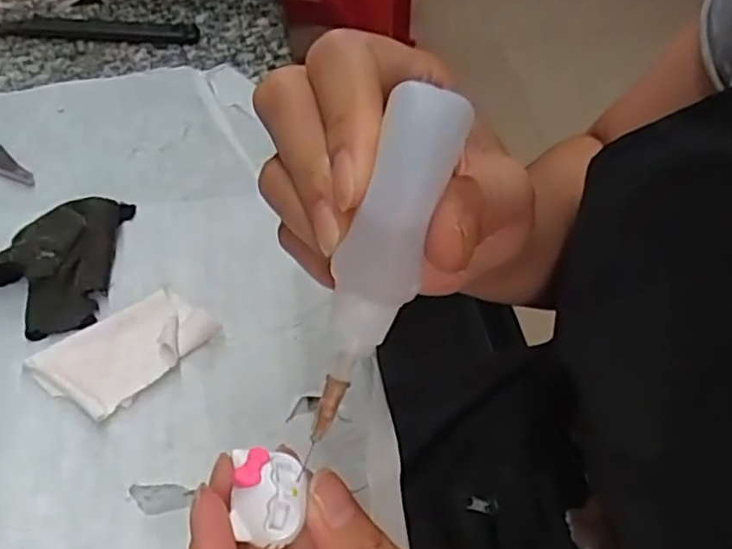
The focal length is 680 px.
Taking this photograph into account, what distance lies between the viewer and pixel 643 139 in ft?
0.851

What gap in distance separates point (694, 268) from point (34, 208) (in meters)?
0.334

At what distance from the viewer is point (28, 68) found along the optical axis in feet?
1.518

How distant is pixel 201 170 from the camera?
41.0 centimetres

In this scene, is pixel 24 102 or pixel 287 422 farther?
pixel 24 102

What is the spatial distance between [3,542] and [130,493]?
0.181ft

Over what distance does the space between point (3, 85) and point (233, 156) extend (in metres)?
0.174

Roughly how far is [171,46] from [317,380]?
0.289m

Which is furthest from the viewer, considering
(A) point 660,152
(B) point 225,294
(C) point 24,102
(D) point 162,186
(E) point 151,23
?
(E) point 151,23

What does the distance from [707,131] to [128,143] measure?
31.7cm

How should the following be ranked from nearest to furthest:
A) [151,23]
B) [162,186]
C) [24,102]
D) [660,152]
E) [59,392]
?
[660,152] → [59,392] → [162,186] → [24,102] → [151,23]

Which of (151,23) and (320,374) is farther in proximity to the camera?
(151,23)

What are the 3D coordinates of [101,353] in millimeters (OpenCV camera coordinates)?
(-130, 39, 321)

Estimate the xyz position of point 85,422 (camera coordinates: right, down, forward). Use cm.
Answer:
(-13.0, 6.8, 30.1)

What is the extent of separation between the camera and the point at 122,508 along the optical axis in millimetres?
278

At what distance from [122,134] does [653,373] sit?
0.329 meters

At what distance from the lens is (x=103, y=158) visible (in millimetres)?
409

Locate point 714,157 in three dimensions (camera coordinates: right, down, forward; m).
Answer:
(0.112, -0.037, 0.239)

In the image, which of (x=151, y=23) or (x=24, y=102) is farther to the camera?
(x=151, y=23)

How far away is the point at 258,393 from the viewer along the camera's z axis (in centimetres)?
31.8

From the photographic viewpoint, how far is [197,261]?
1.190ft

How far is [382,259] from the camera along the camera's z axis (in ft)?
0.528

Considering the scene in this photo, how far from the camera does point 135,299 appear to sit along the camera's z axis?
34.4 centimetres
